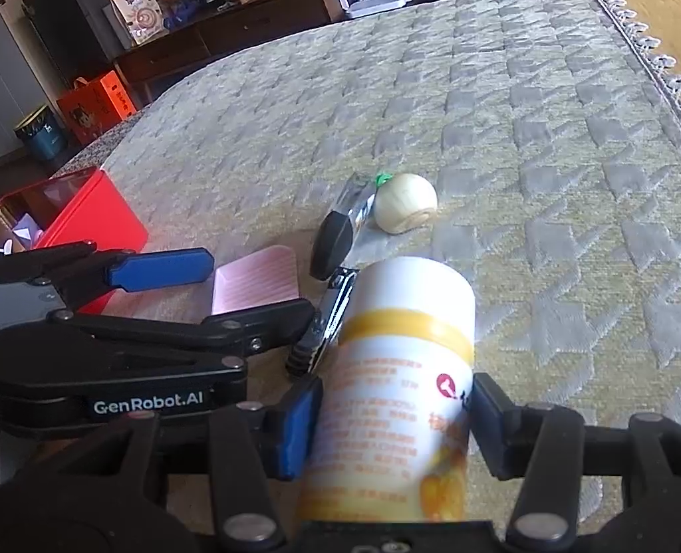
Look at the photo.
Depth to the spot at [298, 205], please. Tell me briefly. Approximately 28.6 centimetres.
Is it the case that the spot at [185, 33] lies farther from the camera than the white bottle at [402, 361]? (Y/N) Y
I'm trying to tell which is farther from the camera, the spot at [46, 310] or the spot at [442, 39]. Tell me briefly. The spot at [442, 39], I'd say.
how far away is the spot at [546, 256] from the camera in this shot
Tell me briefly. Depth: 19.5 centimetres.
Compared with the spot at [231, 216], is the spot at [520, 374] closer to the camera? (Y/N) Y
What's the as-the-crow-flies distance from the spot at [185, 33] to the white bottle at [402, 361]? Tell me briefly. Somewhere around 210.0 centimetres.
